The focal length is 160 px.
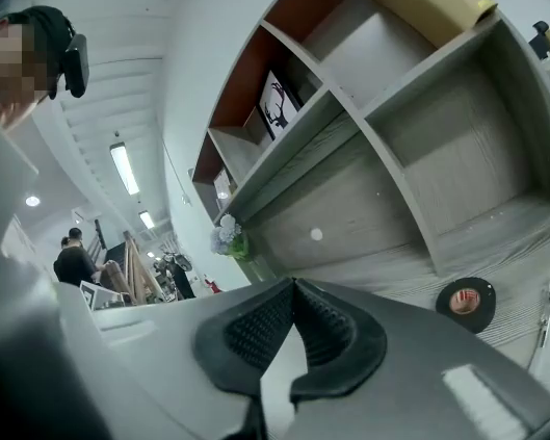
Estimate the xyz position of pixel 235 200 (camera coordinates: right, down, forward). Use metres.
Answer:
(-0.120, -0.058, 0.470)

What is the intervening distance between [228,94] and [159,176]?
321.1 cm

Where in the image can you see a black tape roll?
(467,302)

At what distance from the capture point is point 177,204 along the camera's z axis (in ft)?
7.33

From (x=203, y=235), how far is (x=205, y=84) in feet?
4.88

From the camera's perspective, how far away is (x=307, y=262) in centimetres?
57.1

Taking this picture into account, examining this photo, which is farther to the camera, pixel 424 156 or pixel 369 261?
pixel 369 261

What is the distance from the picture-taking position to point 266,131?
16.99 inches

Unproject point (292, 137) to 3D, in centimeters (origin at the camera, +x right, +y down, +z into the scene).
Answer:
(3.1, -15.2, 26.6)

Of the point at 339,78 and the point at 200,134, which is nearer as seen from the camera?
the point at 339,78

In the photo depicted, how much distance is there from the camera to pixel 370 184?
30.2cm

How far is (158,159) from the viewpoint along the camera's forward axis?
2.19m

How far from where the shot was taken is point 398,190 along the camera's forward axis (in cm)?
26.3

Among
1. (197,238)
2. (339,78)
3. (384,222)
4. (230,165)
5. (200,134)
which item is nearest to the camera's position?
(339,78)

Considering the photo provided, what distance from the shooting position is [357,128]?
254mm

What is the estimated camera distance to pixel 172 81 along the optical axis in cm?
86.5

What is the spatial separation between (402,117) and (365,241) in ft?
1.00

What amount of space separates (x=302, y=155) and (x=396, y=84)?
266mm
